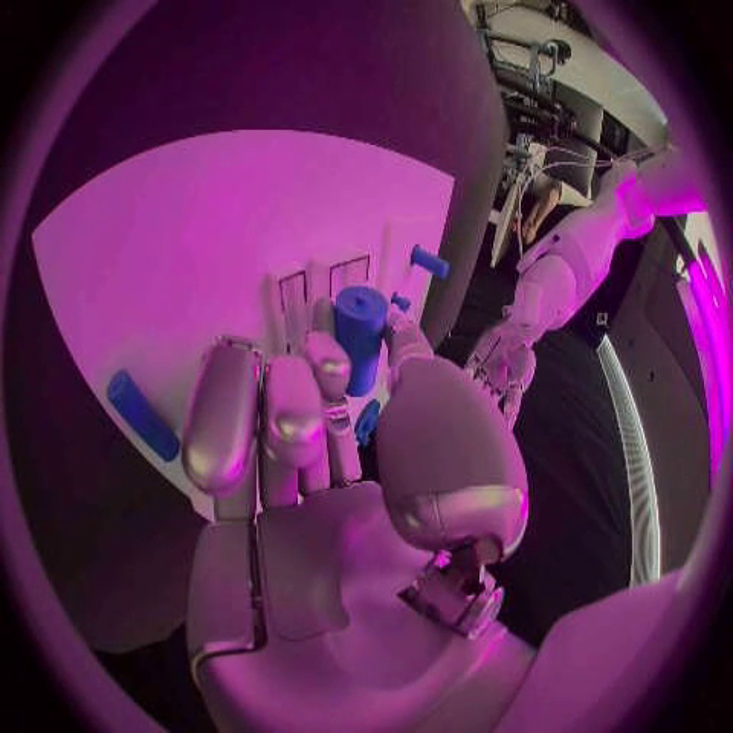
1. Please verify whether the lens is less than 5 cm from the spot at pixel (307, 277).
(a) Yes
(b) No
b
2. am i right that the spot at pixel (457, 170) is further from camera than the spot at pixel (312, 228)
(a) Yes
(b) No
a
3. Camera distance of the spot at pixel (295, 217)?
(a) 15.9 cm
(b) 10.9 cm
b
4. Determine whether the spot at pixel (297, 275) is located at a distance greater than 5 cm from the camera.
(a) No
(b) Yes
b
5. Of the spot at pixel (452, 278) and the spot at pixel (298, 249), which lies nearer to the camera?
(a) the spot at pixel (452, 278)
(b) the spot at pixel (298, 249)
b
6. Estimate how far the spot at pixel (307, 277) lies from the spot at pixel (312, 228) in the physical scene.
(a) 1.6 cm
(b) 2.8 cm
b
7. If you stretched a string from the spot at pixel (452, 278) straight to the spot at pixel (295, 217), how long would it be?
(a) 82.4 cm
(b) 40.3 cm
b
